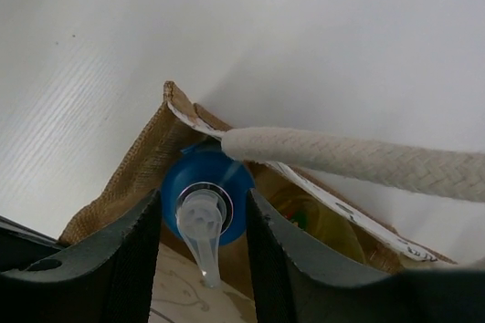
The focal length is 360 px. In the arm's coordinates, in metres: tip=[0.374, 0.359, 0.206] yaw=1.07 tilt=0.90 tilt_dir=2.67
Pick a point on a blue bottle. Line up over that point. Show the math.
Blue bottle: pixel (193, 175)
Where the gripper would land: (203, 192)
Error right in the picture ≈ -0.006 m
Error up in the picture ≈ 0.006 m
Picture right, in the arm's axes = (cos(yaw), sin(yaw)) = (cos(1.07), sin(1.07)) = (0.480, 0.877)
Picture up, in the arm's axes = (-sin(yaw), cos(yaw)) = (-0.877, 0.480)
Move = error right × picture right + error up × picture up = -0.006 × (0.480, 0.877) + 0.006 × (-0.877, 0.480) = (-0.008, -0.002) m
Target = tip + move = (0.374, 0.359) + (-0.008, -0.002) = (0.366, 0.357) m
Length of the move = √((-0.008)² + (-0.002)²) = 0.008 m
Lined up before the move (within 0.02 m)? 0.008 < 0.02, so yes
